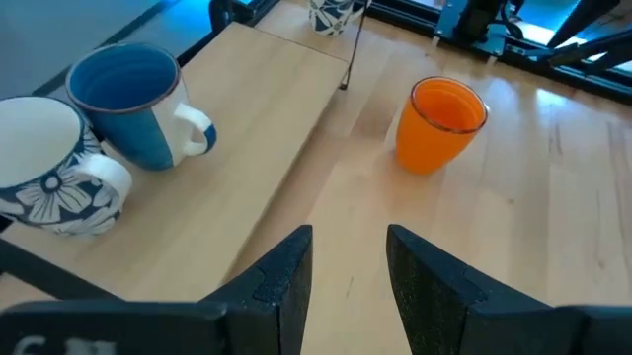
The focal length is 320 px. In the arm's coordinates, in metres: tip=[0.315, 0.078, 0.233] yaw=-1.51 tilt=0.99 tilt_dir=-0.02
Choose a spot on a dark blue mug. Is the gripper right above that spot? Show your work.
Dark blue mug: at (133, 113)
Going straight down, the gripper lands at: (299, 351)
Error right in the picture ≈ -0.147 m
Error up in the picture ≈ 0.140 m
Picture right, in the arm's axes = (cos(yaw), sin(yaw)) = (cos(-1.51), sin(-1.51)) = (0.061, -0.998)
Picture up, in the arm's axes = (-sin(yaw), cos(yaw)) = (0.998, 0.061)
Move = error right × picture right + error up × picture up = -0.147 × (0.061, -0.998) + 0.140 × (0.998, 0.061) = (0.131, 0.155) m
Target = tip + move = (0.315, 0.078) + (0.131, 0.155) = (0.446, 0.233) m
Distance to move = √(0.131² + 0.155²) = 0.203 m
Lined up (within 0.02 m)? 0.203 ≥ 0.02, so no
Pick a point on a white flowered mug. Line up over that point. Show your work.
White flowered mug: at (44, 163)
Going straight down, the gripper lands at: (299, 351)
Error right in the picture ≈ -0.194 m
Error up in the picture ≈ 0.092 m
Picture right, in the arm's axes = (cos(yaw), sin(yaw)) = (cos(-1.51), sin(-1.51)) = (0.061, -0.998)
Picture up, in the arm's axes = (-sin(yaw), cos(yaw)) = (0.998, 0.061)
Move = error right × picture right + error up × picture up = -0.194 × (0.061, -0.998) + 0.092 × (0.998, 0.061) = (0.080, 0.199) m
Target = tip + move = (0.315, 0.078) + (0.080, 0.199) = (0.395, 0.277) m
Distance to move = √(0.080² + 0.199²) = 0.214 m
Lined up to begin with (within 0.02 m)? 0.214 ≥ 0.02, so no
